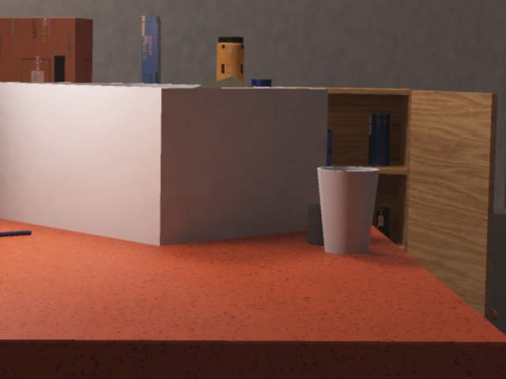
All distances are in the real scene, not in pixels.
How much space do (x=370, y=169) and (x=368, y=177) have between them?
42 mm

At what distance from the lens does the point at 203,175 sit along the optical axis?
4.605 ft

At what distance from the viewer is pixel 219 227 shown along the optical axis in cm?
142.6

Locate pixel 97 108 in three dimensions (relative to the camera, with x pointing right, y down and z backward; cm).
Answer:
(-17.6, -9.2, -143.6)

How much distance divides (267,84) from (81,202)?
1.538 ft

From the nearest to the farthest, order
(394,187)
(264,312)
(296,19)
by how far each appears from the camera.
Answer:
(264,312), (394,187), (296,19)

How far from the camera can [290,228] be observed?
1505 millimetres

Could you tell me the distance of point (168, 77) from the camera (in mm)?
5279

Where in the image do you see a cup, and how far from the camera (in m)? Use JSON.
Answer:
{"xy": [347, 208], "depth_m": 1.317}

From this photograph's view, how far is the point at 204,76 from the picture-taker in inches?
212.96

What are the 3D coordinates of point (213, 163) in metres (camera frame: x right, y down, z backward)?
(-0.044, -0.029, -1.413)

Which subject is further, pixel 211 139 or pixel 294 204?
pixel 294 204

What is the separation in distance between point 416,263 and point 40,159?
1.640 feet

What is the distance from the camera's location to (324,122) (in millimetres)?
1531

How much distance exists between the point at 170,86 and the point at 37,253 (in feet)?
1.615

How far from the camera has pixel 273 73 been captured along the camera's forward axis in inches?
223.36

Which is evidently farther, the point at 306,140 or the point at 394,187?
the point at 394,187

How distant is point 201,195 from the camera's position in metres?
1.403
